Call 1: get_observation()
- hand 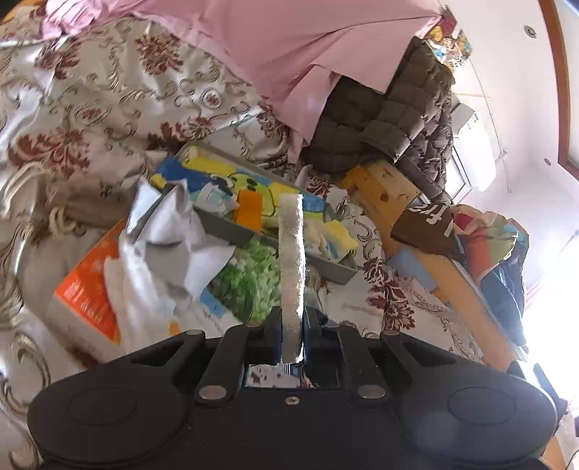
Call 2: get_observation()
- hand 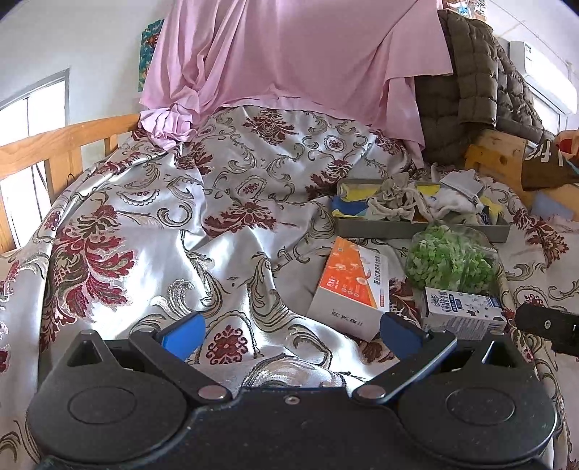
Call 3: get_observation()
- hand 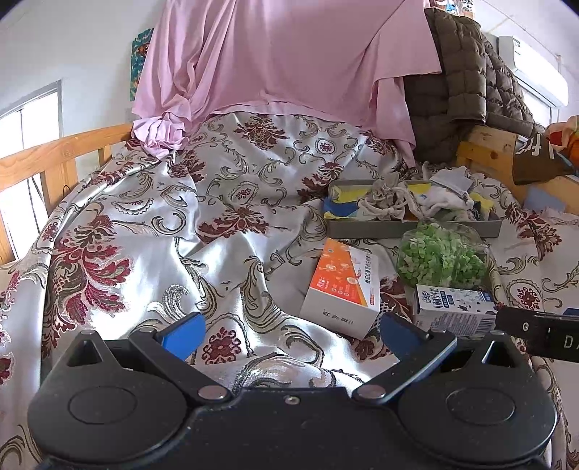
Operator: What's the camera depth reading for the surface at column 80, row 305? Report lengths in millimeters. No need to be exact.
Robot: 186 mm or so.
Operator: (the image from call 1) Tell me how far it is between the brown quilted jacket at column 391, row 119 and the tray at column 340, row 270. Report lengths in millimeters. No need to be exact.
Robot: roughly 530 mm
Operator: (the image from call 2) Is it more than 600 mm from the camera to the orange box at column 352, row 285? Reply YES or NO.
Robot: NO
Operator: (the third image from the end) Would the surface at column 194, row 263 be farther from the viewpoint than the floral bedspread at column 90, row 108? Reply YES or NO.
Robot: NO
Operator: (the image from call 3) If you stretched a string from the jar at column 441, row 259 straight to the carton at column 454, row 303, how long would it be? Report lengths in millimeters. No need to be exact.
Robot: It's about 64 mm.
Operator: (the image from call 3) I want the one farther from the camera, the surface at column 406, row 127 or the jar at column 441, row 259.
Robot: The farther one is the surface at column 406, row 127.
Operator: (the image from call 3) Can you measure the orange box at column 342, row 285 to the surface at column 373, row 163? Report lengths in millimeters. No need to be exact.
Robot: They're about 561 mm apart.
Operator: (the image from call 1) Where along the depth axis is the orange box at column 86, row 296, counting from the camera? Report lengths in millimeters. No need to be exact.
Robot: The camera is 152 mm from the orange box at column 86, row 296.
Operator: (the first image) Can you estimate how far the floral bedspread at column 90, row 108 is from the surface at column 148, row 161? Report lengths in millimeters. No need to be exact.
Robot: The distance is about 173 mm.
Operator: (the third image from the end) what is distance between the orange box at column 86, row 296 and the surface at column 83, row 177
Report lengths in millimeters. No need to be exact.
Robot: 140 mm
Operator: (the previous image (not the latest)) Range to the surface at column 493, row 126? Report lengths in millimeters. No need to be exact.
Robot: 591 mm or so.
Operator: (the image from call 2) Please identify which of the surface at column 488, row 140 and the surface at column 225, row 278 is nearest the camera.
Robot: Closer: the surface at column 225, row 278
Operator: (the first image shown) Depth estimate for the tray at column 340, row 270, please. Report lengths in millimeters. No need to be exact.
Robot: 442 mm or so.
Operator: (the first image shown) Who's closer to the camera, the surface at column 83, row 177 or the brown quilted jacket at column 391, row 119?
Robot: The closer one is the surface at column 83, row 177.
